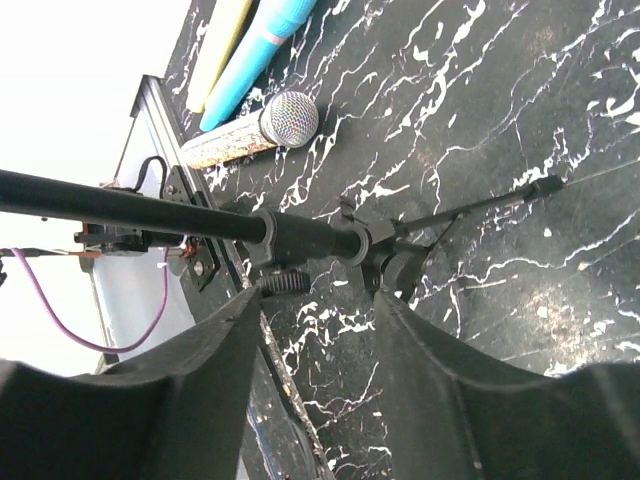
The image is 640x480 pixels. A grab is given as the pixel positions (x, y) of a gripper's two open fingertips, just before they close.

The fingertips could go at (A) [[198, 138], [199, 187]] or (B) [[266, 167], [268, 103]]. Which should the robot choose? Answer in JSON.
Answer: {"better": "B", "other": "slips"}

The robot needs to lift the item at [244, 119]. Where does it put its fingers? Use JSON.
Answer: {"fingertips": [[251, 108], [254, 173]]}

